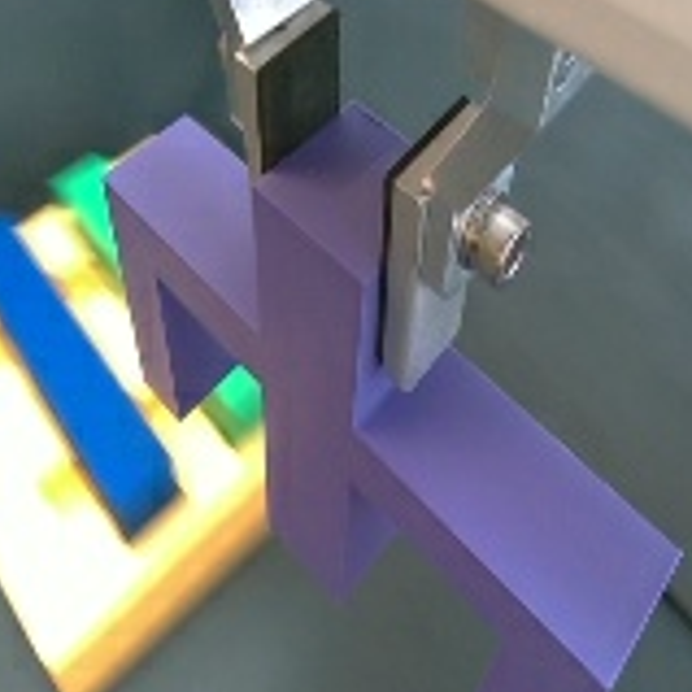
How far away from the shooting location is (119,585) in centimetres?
34.8

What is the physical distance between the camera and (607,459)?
1.444 feet

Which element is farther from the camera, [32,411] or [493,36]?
[32,411]

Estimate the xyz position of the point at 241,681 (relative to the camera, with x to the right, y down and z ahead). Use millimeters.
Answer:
(-60, 146, 380)

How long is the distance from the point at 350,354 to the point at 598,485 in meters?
0.059

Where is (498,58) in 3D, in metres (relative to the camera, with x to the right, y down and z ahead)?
(0.023, -0.032, 0.107)

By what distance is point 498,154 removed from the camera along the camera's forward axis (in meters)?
0.113

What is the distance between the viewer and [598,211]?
45.2 centimetres

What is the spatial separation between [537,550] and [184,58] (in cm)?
54.9

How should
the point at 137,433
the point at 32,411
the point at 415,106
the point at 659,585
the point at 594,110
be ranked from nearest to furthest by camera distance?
the point at 659,585
the point at 137,433
the point at 32,411
the point at 594,110
the point at 415,106

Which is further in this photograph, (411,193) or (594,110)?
(594,110)

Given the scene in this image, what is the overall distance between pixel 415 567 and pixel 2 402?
0.874 feet

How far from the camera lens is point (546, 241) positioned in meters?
0.469

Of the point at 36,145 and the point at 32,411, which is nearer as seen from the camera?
the point at 32,411

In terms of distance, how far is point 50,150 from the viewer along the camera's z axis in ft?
1.810

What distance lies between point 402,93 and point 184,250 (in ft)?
1.258

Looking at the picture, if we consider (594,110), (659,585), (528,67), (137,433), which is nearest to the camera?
(528,67)

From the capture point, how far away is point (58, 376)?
0.381 m

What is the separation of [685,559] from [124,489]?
333mm

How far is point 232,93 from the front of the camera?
5.54 inches

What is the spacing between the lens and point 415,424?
15.4 centimetres

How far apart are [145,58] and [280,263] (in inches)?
19.55

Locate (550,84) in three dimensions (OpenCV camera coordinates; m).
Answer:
(0.030, -0.028, 0.103)
